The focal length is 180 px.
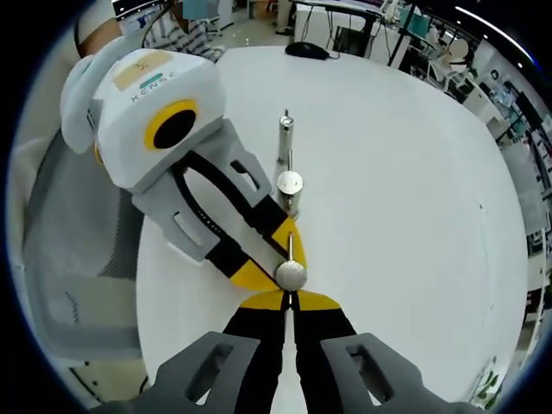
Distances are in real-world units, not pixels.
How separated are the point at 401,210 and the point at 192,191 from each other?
0.257 meters

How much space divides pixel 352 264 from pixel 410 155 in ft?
0.665

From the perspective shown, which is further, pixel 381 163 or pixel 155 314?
pixel 381 163

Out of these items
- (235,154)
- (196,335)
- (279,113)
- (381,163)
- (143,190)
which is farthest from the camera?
(279,113)

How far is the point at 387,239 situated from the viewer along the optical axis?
18.5 centimetres

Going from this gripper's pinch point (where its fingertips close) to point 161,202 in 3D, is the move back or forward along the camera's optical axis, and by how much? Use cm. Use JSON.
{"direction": "back", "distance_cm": 3.1}

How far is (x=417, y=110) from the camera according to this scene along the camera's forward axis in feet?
0.951

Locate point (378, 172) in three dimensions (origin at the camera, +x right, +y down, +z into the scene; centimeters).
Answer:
(12.3, -5.1, 21.6)

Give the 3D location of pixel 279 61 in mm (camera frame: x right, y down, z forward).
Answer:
(-12, -343, 317)

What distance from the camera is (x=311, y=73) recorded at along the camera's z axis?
11.79 inches

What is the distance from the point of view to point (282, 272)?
11.4cm

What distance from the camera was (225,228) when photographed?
0.182 metres

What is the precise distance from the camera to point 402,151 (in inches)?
9.25

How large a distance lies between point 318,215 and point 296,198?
59mm

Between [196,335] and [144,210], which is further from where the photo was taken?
[196,335]

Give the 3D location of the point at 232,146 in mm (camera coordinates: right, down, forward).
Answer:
(-36, -44, 116)

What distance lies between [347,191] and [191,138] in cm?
17.1

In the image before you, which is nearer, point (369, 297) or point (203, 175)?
point (203, 175)

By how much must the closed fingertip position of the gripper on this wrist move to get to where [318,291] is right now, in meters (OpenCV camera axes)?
(0.029, 0.018, 0.039)

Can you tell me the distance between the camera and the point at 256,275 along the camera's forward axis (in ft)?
0.393

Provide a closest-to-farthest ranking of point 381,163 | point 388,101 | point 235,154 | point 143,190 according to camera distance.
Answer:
point 143,190
point 235,154
point 381,163
point 388,101

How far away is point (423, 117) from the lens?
28.3 cm

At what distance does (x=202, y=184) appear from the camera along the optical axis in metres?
0.199

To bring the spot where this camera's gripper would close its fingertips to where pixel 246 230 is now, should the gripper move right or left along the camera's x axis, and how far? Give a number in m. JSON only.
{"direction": "left", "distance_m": 0.044}

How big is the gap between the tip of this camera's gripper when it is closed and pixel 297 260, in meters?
0.027

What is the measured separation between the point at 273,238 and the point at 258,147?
0.138 metres

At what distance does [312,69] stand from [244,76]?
148mm
